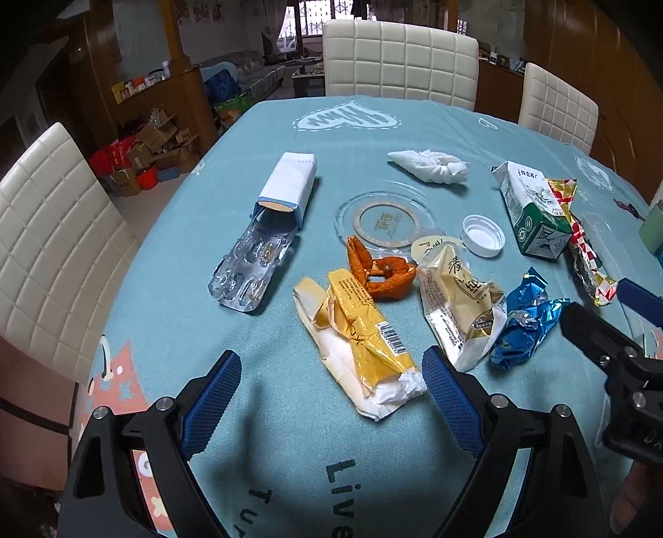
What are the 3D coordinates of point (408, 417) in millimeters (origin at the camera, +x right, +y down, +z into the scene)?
(41, 73, 119)

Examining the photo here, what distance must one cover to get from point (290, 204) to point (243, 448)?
166 millimetres

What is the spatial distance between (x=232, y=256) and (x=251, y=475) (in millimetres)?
138

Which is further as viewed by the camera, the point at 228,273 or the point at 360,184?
the point at 360,184

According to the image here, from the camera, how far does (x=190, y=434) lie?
0.197 feet

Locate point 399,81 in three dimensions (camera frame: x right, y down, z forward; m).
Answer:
(0.167, -0.494, 0.468)

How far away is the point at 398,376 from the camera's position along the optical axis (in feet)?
0.362

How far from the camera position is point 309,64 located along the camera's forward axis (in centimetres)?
315.9

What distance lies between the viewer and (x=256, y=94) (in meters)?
2.459

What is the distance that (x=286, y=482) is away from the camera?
0.328 ft

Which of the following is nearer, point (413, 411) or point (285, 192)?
point (413, 411)

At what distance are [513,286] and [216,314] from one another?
21.9 centimetres

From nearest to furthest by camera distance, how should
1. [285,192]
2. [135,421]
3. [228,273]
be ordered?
[135,421] → [228,273] → [285,192]

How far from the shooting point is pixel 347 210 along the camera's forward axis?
211 mm

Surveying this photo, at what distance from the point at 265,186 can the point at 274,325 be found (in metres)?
0.110

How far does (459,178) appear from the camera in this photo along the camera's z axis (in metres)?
0.217

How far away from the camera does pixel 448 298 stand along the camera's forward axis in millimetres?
136
